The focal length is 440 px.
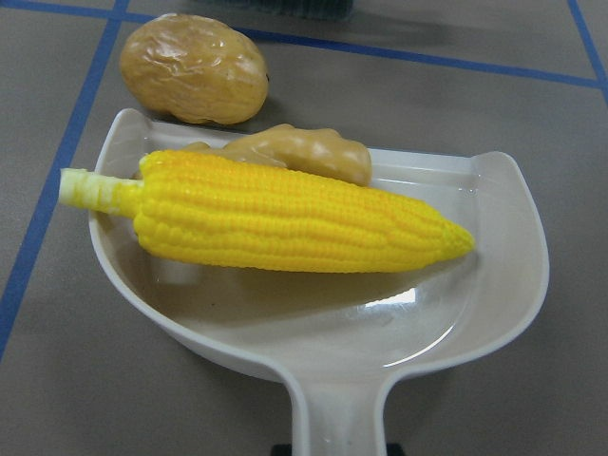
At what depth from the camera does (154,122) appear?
28.4 centimetres

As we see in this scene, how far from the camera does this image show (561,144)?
0.327m

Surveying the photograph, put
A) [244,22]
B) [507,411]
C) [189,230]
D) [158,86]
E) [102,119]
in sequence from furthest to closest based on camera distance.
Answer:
[244,22], [102,119], [158,86], [507,411], [189,230]

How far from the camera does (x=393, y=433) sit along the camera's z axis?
219mm

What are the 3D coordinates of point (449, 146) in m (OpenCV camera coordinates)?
(0.102, -0.059, 0.311)

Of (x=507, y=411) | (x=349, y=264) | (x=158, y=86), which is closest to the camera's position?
(x=349, y=264)

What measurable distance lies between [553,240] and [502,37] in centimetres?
19.4

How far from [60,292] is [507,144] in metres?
0.303

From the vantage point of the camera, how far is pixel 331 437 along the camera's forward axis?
5.54 inches

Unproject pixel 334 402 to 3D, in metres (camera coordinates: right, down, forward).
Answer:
(0.010, 0.058, 0.150)

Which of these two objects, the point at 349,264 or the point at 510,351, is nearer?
the point at 349,264

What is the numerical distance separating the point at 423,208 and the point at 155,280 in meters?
0.147

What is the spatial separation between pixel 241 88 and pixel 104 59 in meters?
0.115

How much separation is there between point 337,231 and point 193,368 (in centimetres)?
10.0

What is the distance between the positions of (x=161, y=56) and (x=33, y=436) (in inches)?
8.09

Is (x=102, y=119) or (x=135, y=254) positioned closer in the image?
(x=135, y=254)

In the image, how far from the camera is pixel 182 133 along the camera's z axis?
282 millimetres

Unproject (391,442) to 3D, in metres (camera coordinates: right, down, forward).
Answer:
(0.043, 0.104, 0.216)

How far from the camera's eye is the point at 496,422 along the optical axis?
228 millimetres

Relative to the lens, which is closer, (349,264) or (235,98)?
(349,264)

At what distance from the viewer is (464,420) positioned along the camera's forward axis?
8.92 inches

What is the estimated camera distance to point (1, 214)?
24.4cm

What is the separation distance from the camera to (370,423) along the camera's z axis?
148 millimetres
